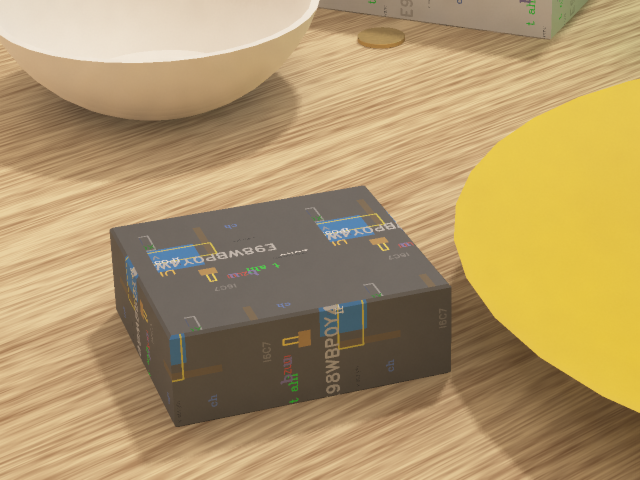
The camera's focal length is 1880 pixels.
Prompt: How far is the coin seen at (x=381, y=37) away from the box seen at (x=279, y=304)?
Response: around 26.8 cm

Prompt: Quick sanity check: pixel (x=179, y=99) more than 100 cm out from the camera? True or false?
Response: false

Prompt: How far off is the bowl seen at (x=152, y=39) from pixel (x=275, y=385)?
Response: around 26.8 cm

Prompt: How far off is pixel (x=248, y=17) from pixel (x=377, y=274)?
Response: around 24.1 cm

Prompt: How far from the camera would you say the coin seen at (x=381, y=37) is?
Response: around 74.9 cm

Prompt: Answer this for the image: the bowl seen at (x=152, y=39) closer to the camera than the box seen at (x=279, y=304)? True or false?
Response: false

Prompt: Pixel (x=400, y=159) is it farther from camera than pixel (x=377, y=274)? True or false?
Response: true

